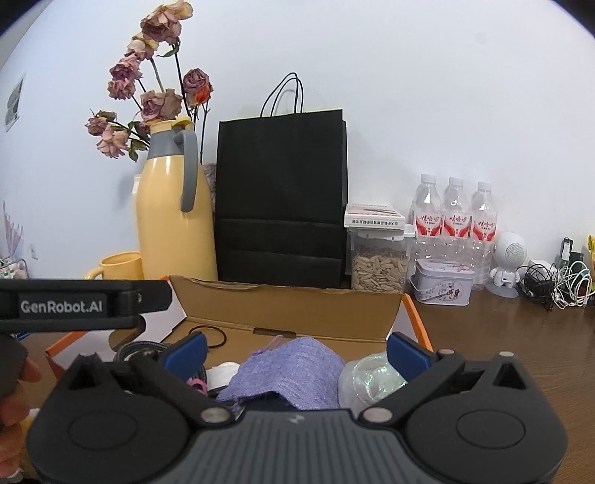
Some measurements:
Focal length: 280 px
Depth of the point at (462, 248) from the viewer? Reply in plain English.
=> Estimated at 47.9 cm.
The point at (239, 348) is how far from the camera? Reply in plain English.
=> About 32.9 cm.
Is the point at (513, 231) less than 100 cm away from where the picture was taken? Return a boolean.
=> true
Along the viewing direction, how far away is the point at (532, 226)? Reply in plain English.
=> Close to 46.2 cm.
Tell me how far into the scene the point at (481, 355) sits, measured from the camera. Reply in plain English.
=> Somewhere near 29.3 cm.
